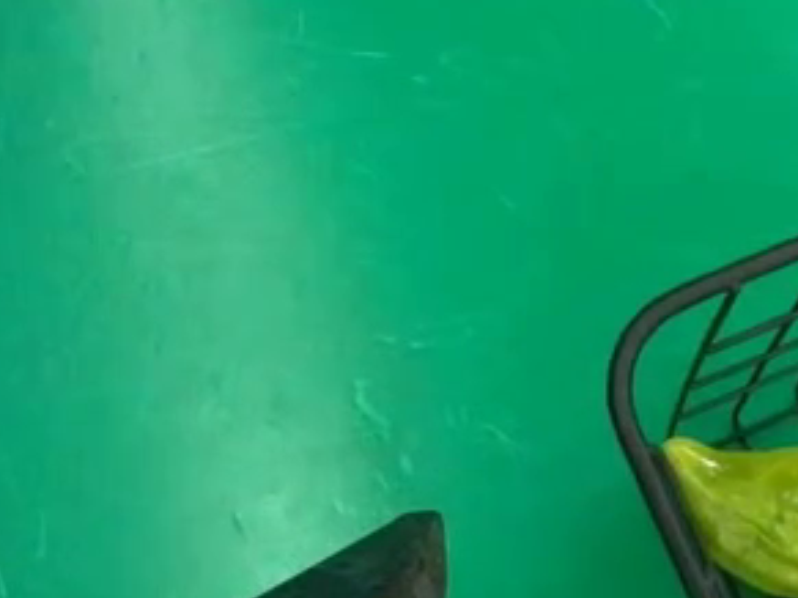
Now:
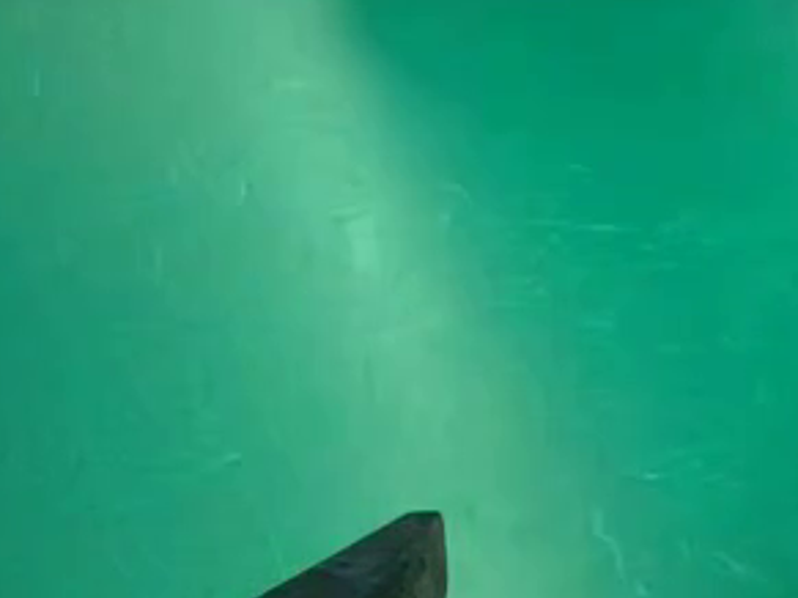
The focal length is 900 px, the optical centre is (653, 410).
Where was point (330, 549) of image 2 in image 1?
[52, 423]
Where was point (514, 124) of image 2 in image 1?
out of view
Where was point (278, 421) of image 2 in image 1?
out of view
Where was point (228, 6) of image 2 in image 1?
out of view
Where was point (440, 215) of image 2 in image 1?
[166, 22]
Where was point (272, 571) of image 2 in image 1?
out of view
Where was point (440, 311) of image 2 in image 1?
[171, 144]
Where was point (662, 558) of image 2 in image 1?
[429, 431]
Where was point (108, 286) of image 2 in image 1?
out of view
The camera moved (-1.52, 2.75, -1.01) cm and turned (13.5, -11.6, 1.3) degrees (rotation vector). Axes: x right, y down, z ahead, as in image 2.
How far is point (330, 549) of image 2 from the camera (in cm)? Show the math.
In image 1: (52, 423)
Lens distortion: small
Without the rotation = (52, 423) rotated by (-13.5, 11.6, -1.3) degrees = (276, 639)
Parallax in y = 639 − 549 = 90 px
Pixels from centre = 639 − 410 = 229 px
Depth = (focal length × move down − pixels from centre × move ahead) / parallax = (900 × 2.75 − 229 × (-1.01)) / 90 = (2475 − (-231.29)) / 90 = 2706.29 / 90 = 30.1 cm
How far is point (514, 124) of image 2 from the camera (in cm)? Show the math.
In image 1: out of view, so can't triangulate
Depth ≈ 38.0 cm
